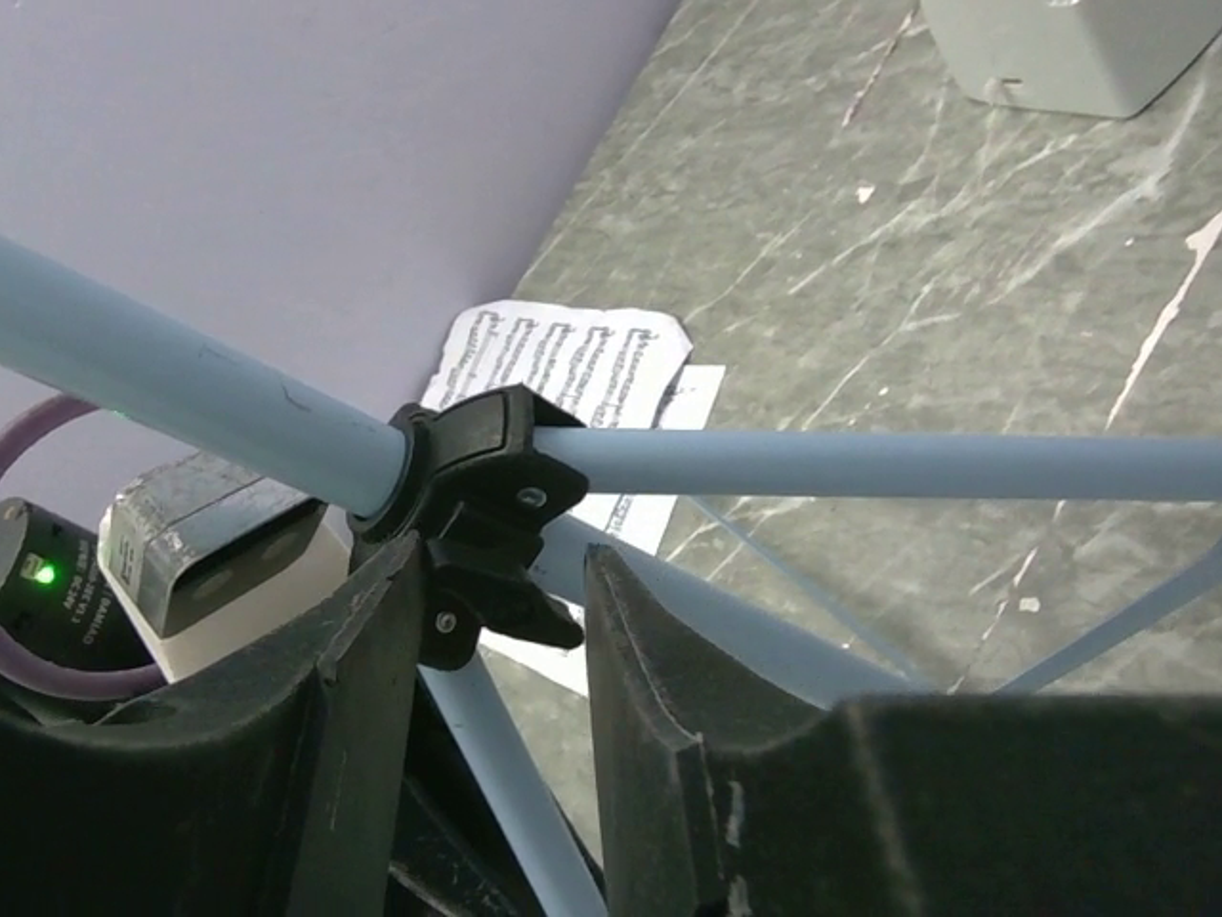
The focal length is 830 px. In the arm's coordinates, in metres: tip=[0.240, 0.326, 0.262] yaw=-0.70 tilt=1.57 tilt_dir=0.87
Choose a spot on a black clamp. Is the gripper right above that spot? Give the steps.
Black clamp: at (482, 488)
Where the gripper would land: (1057, 832)
Offset right in the picture: about 0.002 m
Offset up in the picture: about 0.011 m
Picture right, in the arm's axes = (cos(yaw), sin(yaw)) = (cos(-0.70), sin(-0.70)) = (0.765, -0.644)
Picture up, in the arm's axes = (-sin(yaw), cos(yaw)) = (0.644, 0.765)
Move = offset right * picture right + offset up * picture up = 0.002 * (0.765, -0.644) + 0.011 * (0.644, 0.765) = (0.009, 0.007) m
Goal = tip + move = (0.240, 0.326) + (0.009, 0.007) = (0.249, 0.333) m
Distance to move = sqrt(0.009^2 + 0.007^2) = 0.011 m
Lined up (within 0.02 m)? 0.011 < 0.02, so yes
